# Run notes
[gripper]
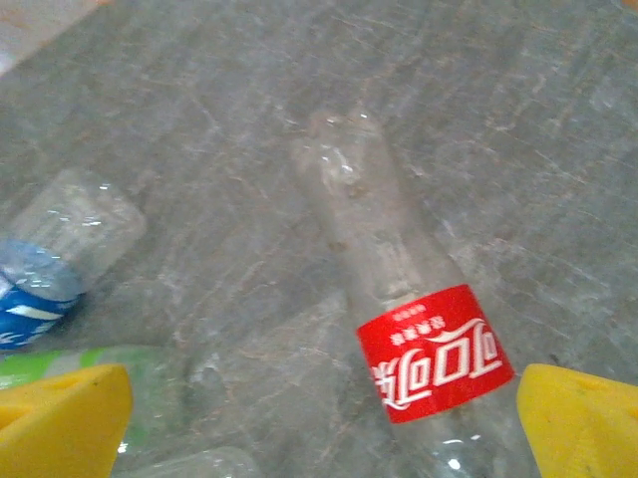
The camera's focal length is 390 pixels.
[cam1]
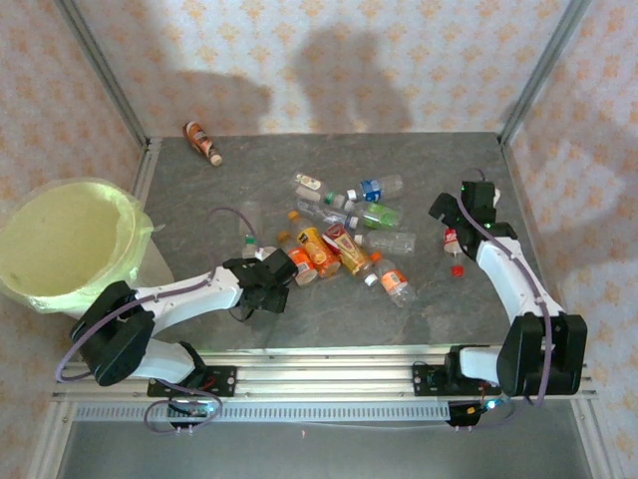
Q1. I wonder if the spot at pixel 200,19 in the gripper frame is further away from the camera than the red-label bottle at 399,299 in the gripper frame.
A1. Yes

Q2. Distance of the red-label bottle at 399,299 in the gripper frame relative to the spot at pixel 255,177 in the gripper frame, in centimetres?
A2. 15.2 cm

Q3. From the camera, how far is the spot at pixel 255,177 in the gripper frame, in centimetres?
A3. 28.1 cm

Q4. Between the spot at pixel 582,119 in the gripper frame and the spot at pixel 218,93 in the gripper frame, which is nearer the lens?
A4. The spot at pixel 582,119 in the gripper frame

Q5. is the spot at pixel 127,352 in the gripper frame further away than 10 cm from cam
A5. Yes

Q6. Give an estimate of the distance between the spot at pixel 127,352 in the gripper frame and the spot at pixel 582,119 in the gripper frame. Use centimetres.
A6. 30.0 cm

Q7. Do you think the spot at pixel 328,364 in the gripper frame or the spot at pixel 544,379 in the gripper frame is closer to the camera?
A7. The spot at pixel 544,379 in the gripper frame

